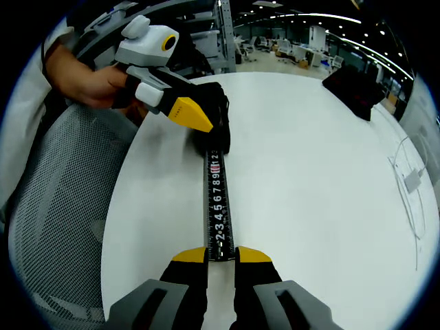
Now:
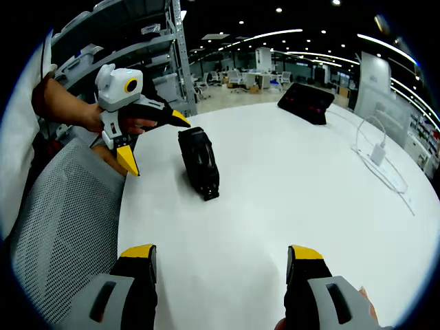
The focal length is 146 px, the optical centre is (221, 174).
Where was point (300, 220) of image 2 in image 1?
[306, 225]
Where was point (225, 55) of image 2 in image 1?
[276, 24]
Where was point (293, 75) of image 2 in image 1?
[345, 62]
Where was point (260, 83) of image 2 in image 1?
[310, 60]
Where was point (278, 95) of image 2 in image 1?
[326, 75]
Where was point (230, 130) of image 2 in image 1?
[262, 95]
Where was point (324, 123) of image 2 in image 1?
[368, 119]
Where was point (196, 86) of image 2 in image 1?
[243, 47]
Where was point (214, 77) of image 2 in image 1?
[263, 42]
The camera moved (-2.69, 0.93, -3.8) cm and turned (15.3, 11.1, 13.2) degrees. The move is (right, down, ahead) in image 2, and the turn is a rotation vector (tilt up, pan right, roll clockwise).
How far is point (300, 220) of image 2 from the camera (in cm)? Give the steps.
Same point in image 1: (306, 225)
Lens distortion: too large to triangulate
Depth by eye: about 17.1 cm
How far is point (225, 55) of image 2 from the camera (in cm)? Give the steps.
Same point in image 1: (276, 24)
Lens distortion: too large to triangulate
Depth by eye: about 417.0 cm
